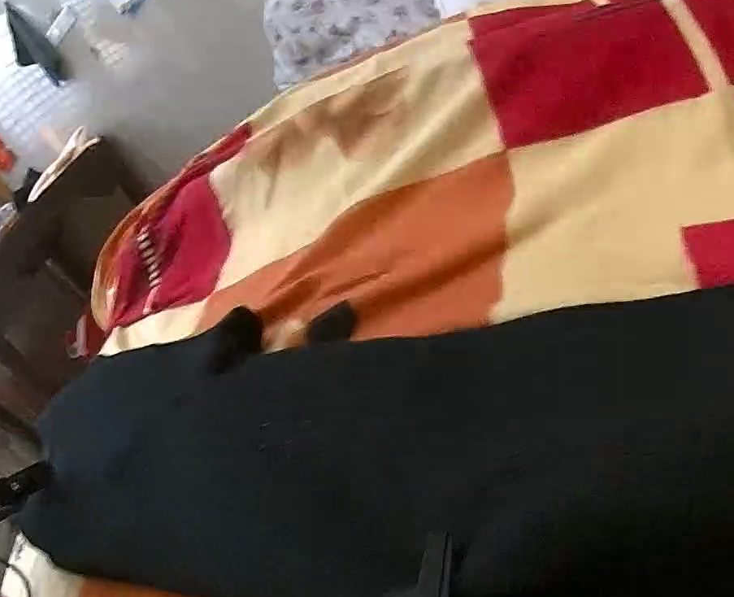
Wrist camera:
- How far back from the pants near (549, 433) is the surface at (162, 429) along the optical axis, in cm? Answer none if you can't see it.
- ~11.1 centimeters
- If I'm looking through this camera, how far away is the surface at (197, 238), in cm?
- ~46.4 centimeters
